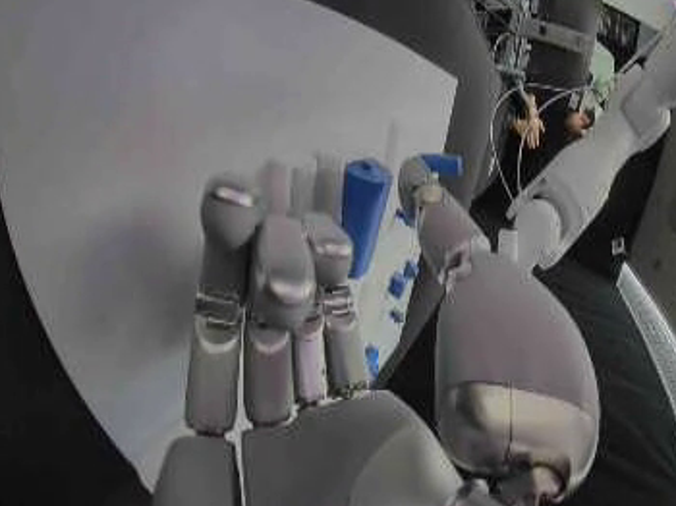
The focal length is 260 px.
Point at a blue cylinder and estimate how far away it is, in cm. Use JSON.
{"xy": [367, 182], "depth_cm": 15.2}
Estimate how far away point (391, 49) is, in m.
0.176
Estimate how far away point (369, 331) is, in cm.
32.0
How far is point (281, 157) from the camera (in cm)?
13.1
